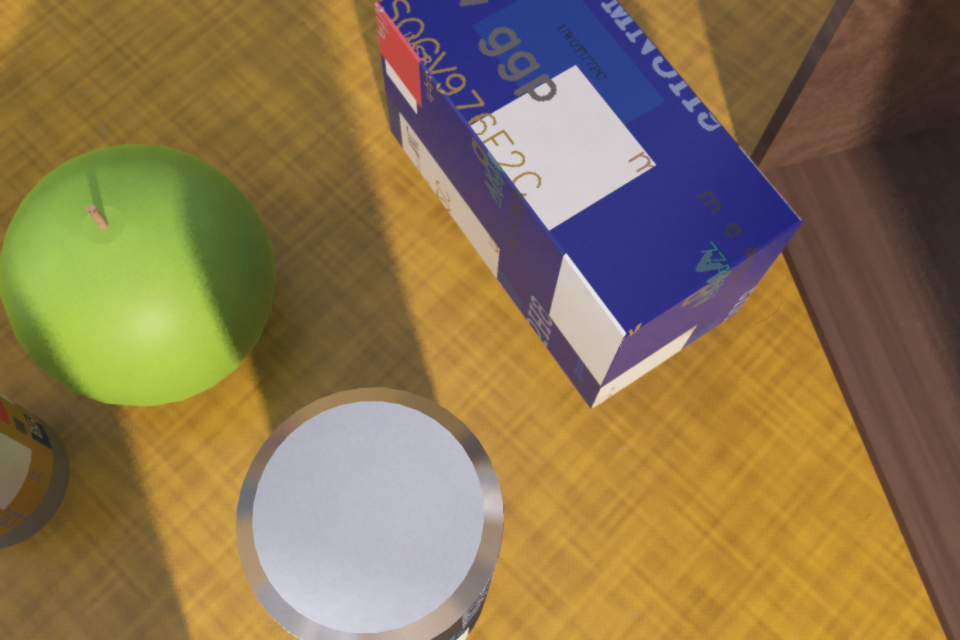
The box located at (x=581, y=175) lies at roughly 0.291 meters from the camera.
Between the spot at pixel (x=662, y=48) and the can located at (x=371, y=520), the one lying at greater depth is the spot at pixel (x=662, y=48).
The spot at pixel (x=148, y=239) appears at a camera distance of 0.286 meters.
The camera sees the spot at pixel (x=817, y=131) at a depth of 0.353 meters.
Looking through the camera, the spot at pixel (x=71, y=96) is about 0.384 meters away.
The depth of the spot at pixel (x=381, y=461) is 0.204 meters.
